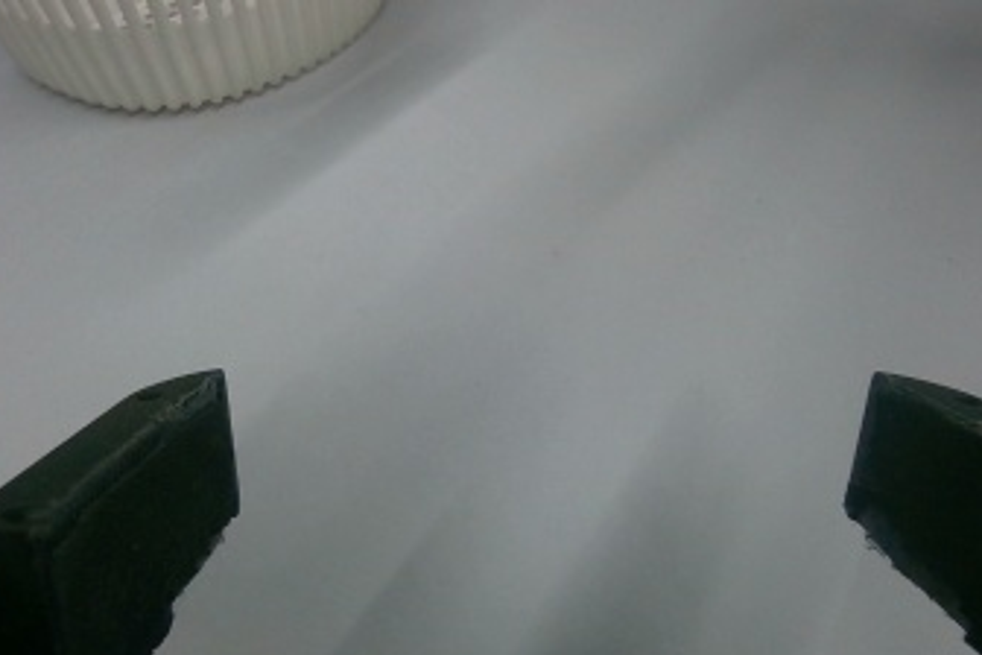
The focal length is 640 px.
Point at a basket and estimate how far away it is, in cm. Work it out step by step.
Location: (179, 48)
Edge pixels: (10, 55), (334, 55)
Apparent size = 334 - 10 = 324 px
Real size ~ 10.7 cm
Distance from the camera = focal length * real size / apparent size = 640 * 10.7 / 324 = 21.1 cm
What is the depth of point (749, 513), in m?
0.144
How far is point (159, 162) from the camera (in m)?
0.206
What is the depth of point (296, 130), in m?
0.218
